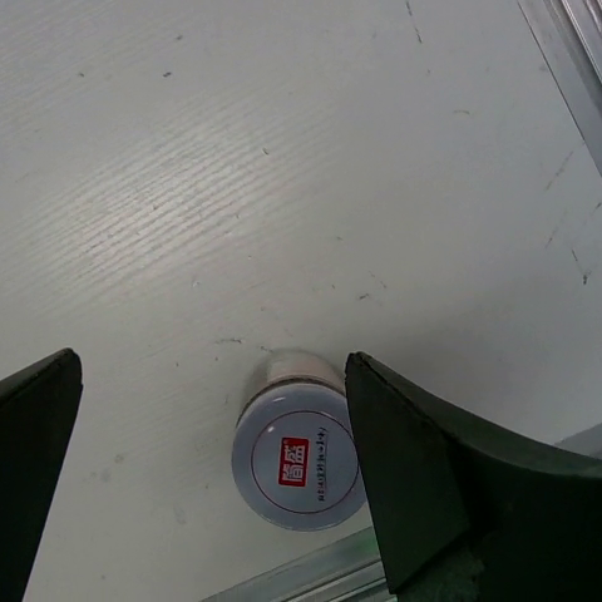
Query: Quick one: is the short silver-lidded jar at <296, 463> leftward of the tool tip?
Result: no
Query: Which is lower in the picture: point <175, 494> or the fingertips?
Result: point <175, 494>
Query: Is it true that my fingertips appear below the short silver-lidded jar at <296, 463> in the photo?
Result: no
